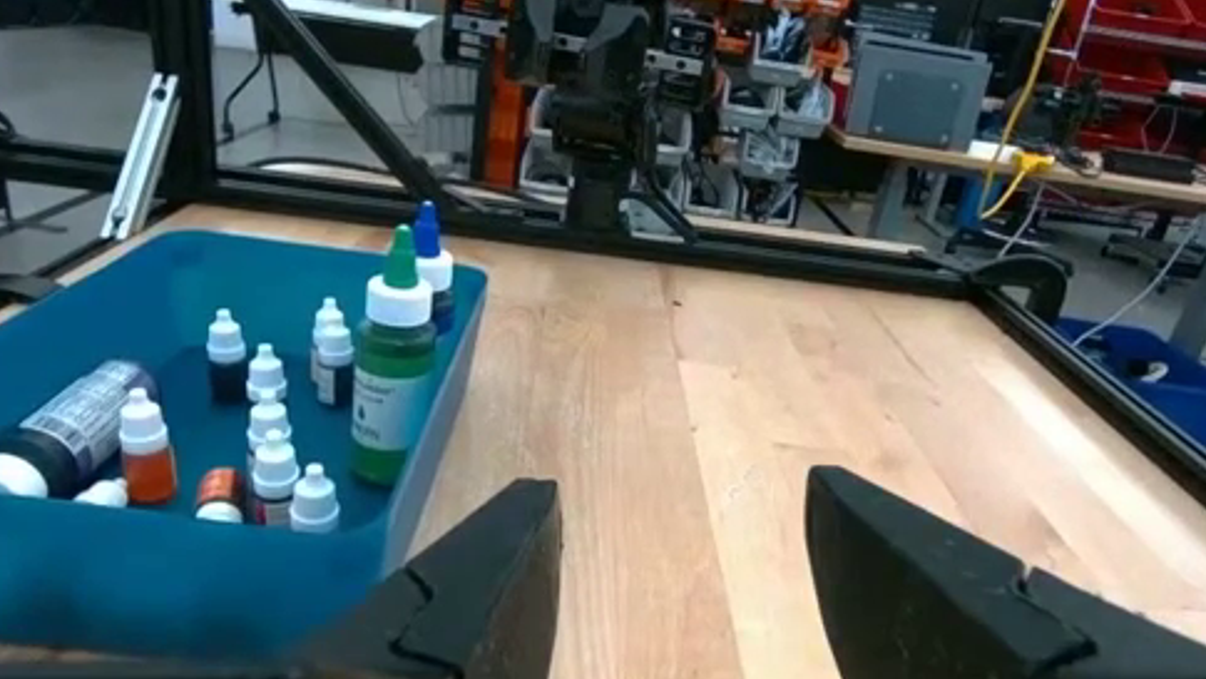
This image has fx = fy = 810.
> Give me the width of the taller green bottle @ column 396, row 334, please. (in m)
0.03
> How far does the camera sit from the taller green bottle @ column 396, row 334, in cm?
34
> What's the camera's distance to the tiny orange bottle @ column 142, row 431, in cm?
31
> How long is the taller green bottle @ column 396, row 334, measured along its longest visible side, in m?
0.12
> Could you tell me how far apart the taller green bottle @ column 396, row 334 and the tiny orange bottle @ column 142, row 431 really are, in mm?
104
